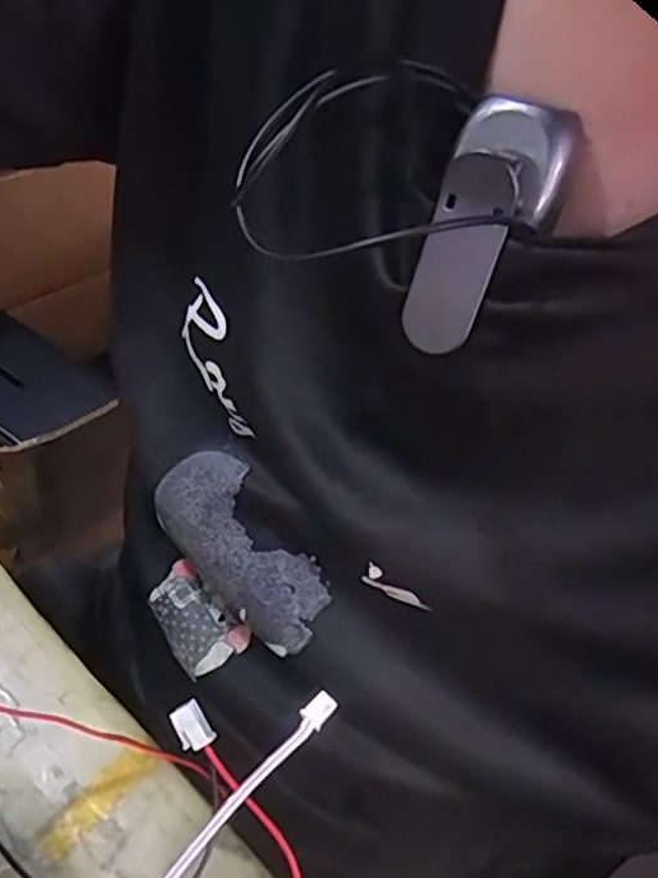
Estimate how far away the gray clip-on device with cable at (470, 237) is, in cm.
16.0
